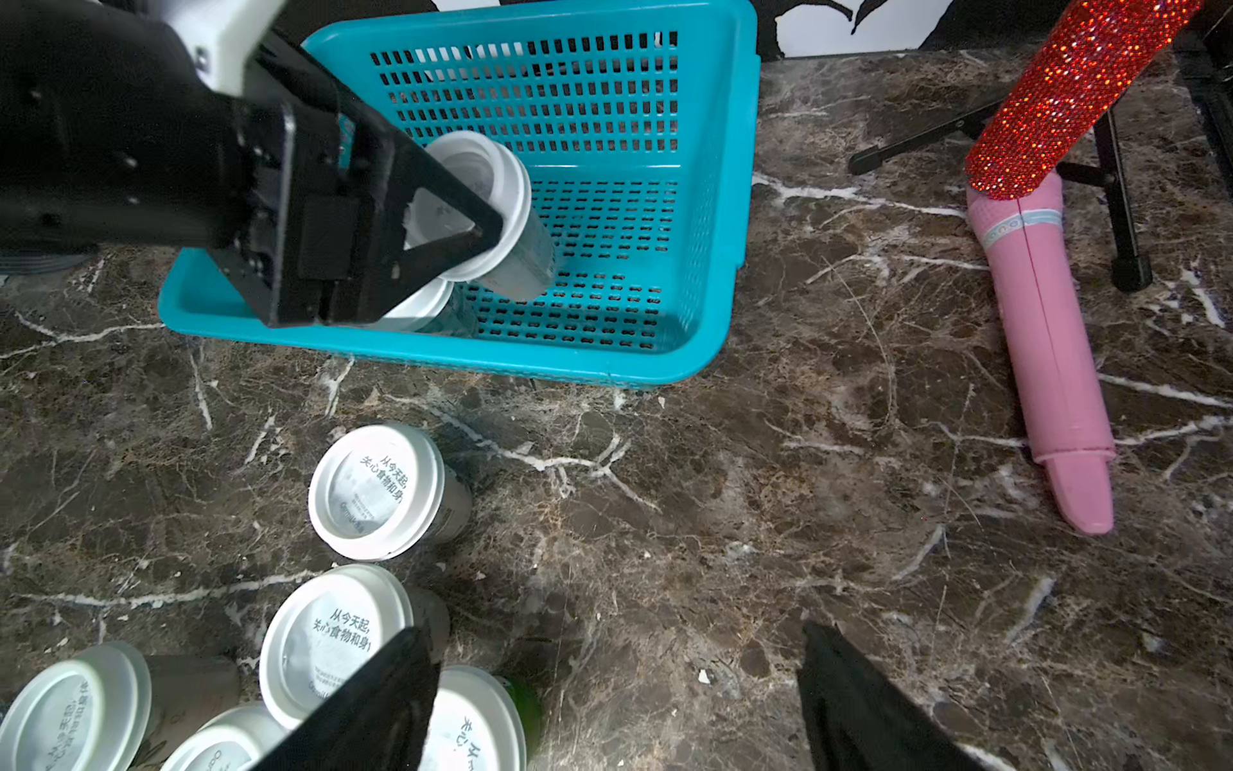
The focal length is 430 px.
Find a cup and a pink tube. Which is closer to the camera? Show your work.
Cup: at (387, 496), depth ≈ 24.4 cm
Pink tube: at (1016, 226), depth ≈ 26.9 cm
Comparison: 24.4 < 26.9
Closer: cup
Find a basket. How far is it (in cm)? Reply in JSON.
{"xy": [614, 89], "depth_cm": 33.4}
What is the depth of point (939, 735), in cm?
6.4
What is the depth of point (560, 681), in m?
0.26
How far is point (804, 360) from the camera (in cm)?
30.0
